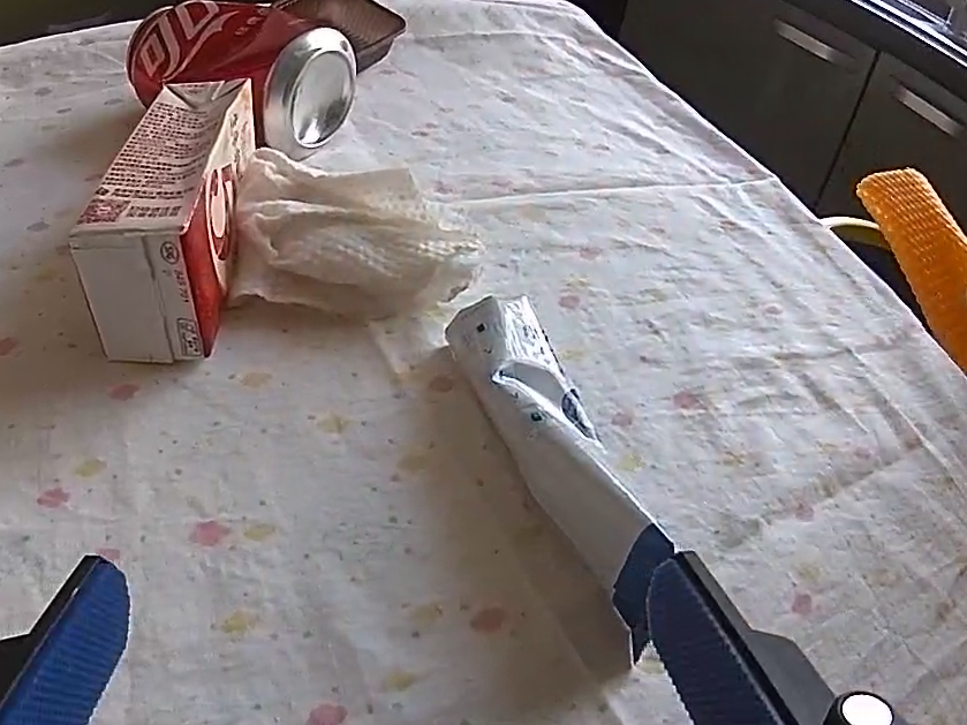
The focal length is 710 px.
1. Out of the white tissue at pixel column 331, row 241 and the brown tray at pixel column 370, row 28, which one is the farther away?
The brown tray
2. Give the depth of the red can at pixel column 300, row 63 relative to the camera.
28.3 centimetres
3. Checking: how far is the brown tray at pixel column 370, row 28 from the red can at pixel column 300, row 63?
14.8 centimetres
